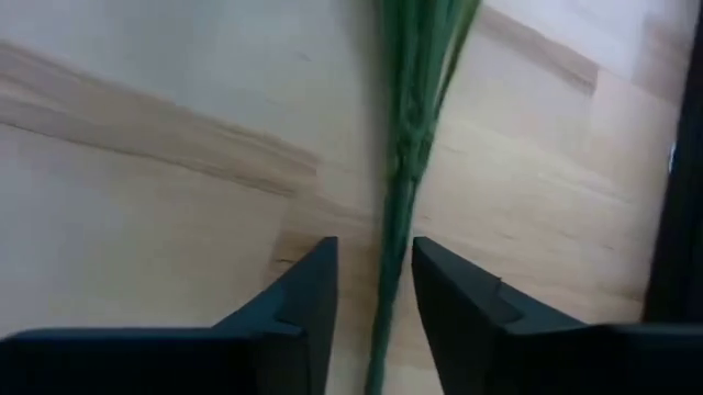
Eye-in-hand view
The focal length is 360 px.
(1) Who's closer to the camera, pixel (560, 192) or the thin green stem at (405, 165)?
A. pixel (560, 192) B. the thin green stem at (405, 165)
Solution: B
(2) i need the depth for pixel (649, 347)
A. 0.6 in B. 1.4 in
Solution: B
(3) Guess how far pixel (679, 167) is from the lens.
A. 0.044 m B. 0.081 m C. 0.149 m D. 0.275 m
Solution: C
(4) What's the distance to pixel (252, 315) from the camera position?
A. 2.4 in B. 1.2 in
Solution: A
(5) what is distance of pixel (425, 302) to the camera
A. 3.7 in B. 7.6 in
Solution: A
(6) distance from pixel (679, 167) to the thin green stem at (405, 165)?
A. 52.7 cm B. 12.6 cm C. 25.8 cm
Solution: B
